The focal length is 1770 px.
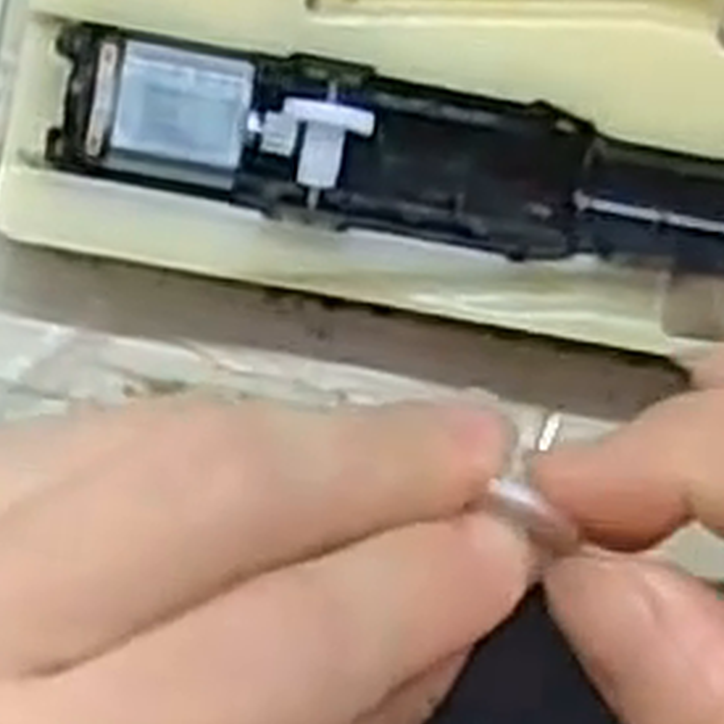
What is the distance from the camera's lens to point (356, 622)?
0.184m

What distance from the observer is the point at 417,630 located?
0.190 metres

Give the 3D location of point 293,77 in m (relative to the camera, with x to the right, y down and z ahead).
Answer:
(-0.010, -0.043, 0.268)

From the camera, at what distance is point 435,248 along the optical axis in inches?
10.75

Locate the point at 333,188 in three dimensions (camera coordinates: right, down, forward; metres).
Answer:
(-0.004, -0.027, 0.270)

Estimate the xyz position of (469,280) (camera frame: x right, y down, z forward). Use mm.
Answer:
(17, -13, 275)

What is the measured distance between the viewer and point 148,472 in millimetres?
183

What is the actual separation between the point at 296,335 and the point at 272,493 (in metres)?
0.108

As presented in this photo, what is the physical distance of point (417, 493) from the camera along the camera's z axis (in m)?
0.199

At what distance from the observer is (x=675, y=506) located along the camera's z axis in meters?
0.197

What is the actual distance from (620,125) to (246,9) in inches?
2.39

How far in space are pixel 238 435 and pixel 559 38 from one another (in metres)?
0.113

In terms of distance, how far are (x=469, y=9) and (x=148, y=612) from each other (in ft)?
0.416

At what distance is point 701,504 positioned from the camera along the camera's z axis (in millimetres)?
195

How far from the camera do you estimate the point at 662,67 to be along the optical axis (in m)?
0.275

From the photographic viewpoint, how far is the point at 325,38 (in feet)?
0.880

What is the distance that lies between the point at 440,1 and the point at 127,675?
13.3 centimetres

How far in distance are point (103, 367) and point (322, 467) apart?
0.107 metres
